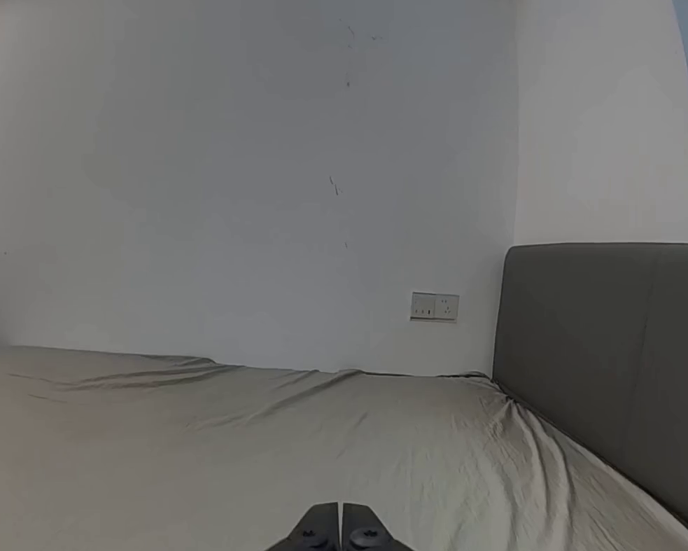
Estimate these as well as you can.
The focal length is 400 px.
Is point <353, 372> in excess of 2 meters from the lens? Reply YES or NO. NO.
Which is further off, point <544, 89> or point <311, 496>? point <544, 89>
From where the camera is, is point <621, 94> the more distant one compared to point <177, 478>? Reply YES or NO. YES.
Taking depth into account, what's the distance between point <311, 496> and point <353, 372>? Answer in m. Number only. 0.76
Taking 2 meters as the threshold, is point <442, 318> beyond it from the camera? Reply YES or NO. NO.
